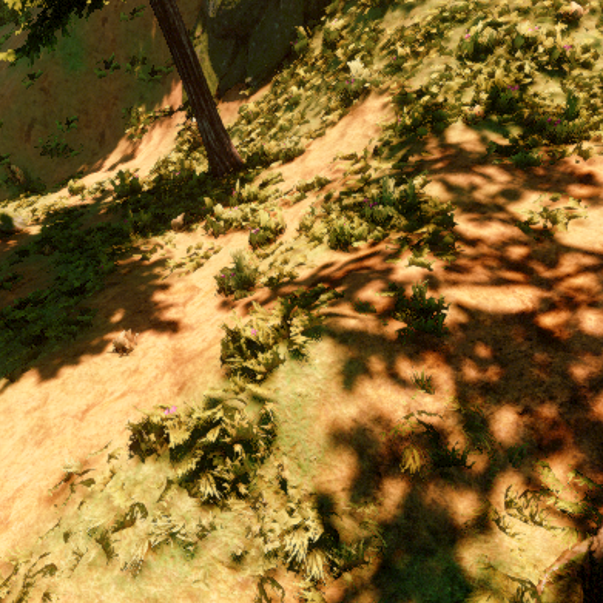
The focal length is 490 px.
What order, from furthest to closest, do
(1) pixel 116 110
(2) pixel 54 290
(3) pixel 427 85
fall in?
(1) pixel 116 110 > (3) pixel 427 85 > (2) pixel 54 290

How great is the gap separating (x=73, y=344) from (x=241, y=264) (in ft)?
8.64

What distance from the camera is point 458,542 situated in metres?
3.56

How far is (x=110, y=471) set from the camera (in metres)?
4.25

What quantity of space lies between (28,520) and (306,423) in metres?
2.77

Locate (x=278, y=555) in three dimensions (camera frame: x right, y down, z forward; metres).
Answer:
(-0.18, 1.94, 3.54)

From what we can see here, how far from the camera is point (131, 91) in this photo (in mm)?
15261

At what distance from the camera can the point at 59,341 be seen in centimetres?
681

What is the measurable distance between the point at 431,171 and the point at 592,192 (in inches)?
78.8

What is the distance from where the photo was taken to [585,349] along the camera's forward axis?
4.61 meters

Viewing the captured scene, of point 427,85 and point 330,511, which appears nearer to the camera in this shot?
point 330,511

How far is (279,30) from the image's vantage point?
40.9 ft

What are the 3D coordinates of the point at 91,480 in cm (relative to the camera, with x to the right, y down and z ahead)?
(-196, 167, 429)

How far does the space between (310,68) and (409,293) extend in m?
8.34

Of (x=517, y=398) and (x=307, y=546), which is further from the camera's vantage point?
(x=517, y=398)

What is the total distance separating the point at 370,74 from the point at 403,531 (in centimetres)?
902

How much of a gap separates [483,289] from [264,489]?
3085 mm

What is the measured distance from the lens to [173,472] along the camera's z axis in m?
3.95

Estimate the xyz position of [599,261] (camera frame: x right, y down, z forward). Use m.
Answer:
(3.08, -0.37, 5.54)

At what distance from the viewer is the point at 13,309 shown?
785cm

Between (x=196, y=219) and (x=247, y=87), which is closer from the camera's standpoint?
(x=196, y=219)

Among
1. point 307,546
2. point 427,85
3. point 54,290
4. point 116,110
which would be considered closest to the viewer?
point 307,546

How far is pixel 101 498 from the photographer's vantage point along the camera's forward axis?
4051 millimetres
